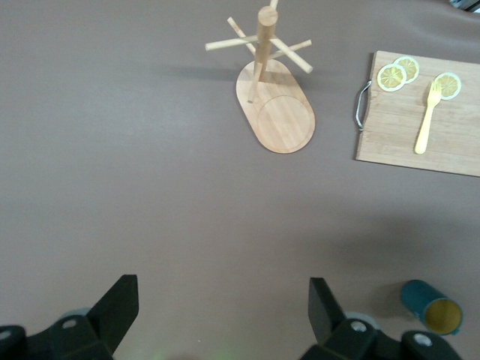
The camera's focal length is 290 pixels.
**Question:** When the dark teal cup is dragged toward the photo's centre, which side of it leads, right or left?
1. left 2. right
**Answer:** 1

**Question:** If the left and right halves of the photo were swapped, would the bamboo cutting board near (394, 115) end up in the left half?
1. no 2. yes
**Answer:** 2

**Question:** Would turning the camera to the left make the bamboo cutting board near (394, 115) drift toward the edge of the frame?
1. no 2. yes
**Answer:** 2

